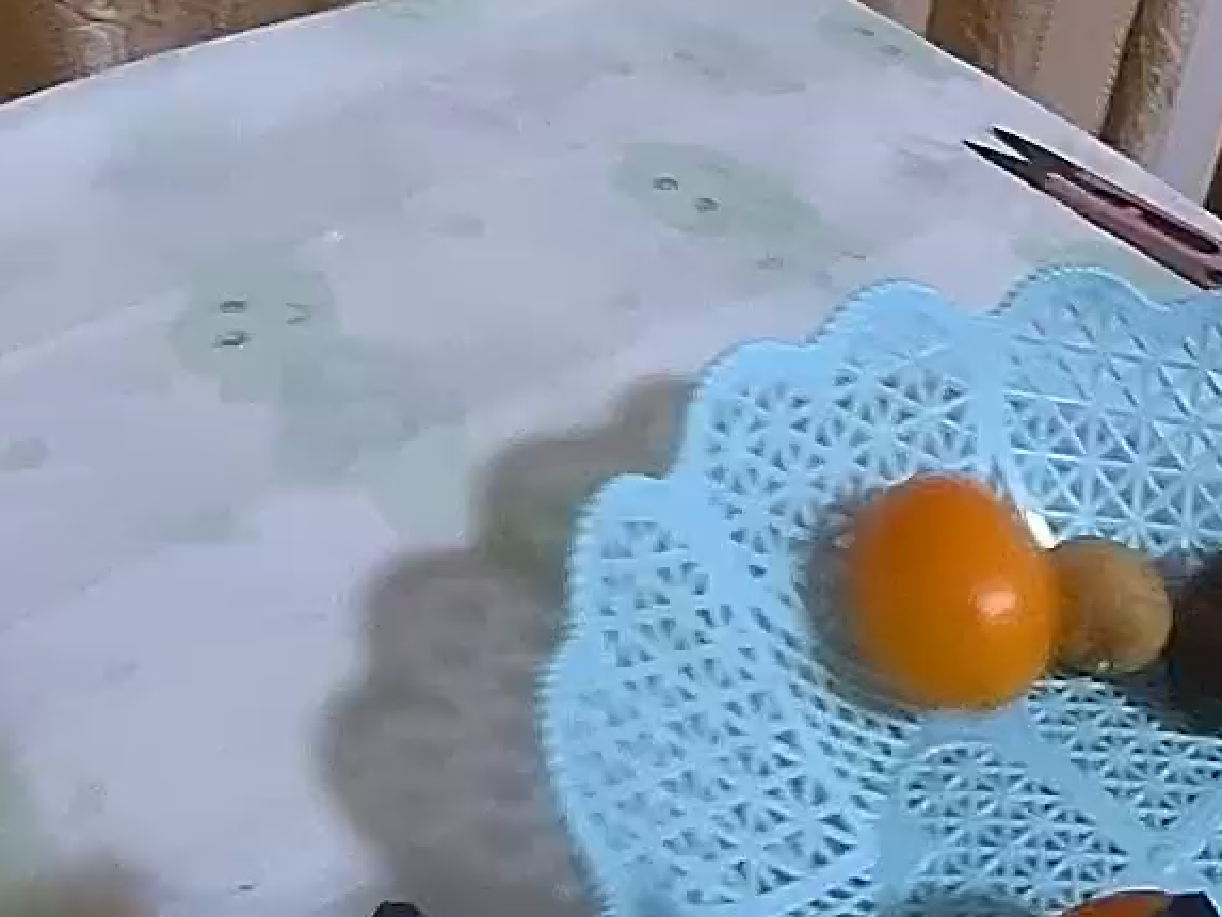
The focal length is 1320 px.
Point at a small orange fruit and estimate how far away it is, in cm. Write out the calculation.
Pixel: (941, 574)
Edge pixels: (949, 474), (949, 706)
Size in pixels = 706 - 474 = 232 px
True size ≈ 4.3 cm
Distance from the camera = focal length × true size / size in pixels = 1320 × 4.3 / 232 = 24.5 cm
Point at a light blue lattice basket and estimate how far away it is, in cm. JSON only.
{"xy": [824, 883], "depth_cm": 21.6}
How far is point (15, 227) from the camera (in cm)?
33.0
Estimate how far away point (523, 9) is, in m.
0.44
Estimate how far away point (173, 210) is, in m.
0.34
